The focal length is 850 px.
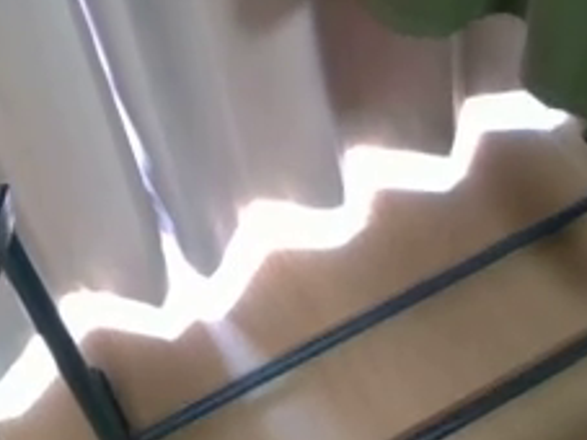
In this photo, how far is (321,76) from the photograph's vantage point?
37.07 inches

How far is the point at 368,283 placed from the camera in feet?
3.394

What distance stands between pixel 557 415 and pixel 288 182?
1.338 feet

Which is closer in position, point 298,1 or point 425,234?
point 298,1

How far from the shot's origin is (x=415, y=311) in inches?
39.46

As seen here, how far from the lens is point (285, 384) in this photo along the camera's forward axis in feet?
3.151

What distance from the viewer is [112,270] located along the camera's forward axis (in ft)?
3.230

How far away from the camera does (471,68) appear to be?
109.7 centimetres

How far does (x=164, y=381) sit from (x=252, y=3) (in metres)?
0.442

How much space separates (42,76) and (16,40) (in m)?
0.044

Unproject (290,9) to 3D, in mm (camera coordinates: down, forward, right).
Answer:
(-210, 851, -5)

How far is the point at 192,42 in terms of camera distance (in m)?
0.832

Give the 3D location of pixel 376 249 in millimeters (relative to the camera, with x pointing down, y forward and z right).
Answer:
(38, 1067, 101)

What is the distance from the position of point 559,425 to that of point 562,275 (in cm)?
19.7

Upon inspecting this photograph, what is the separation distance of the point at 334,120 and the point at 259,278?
216 mm

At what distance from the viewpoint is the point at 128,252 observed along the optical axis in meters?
0.965

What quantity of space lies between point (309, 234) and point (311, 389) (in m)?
0.219

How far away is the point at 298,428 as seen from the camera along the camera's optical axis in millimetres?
923

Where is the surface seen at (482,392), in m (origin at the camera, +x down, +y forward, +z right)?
(0.187, 0.922, 0.202)
